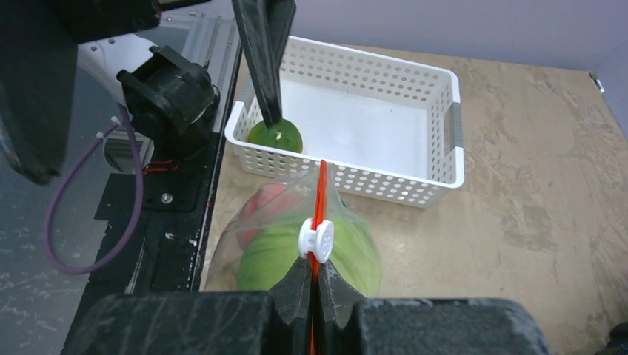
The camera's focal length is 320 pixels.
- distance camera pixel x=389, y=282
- It's about 0.404 m away.
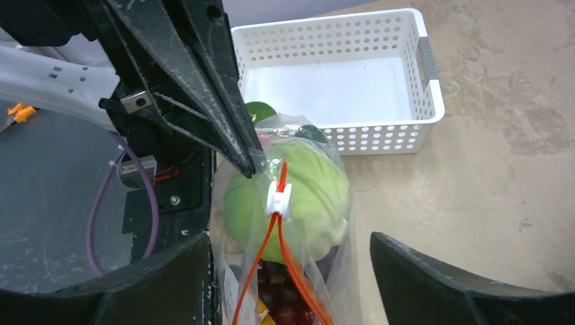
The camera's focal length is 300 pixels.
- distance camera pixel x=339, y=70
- It's about 0.501 m away.
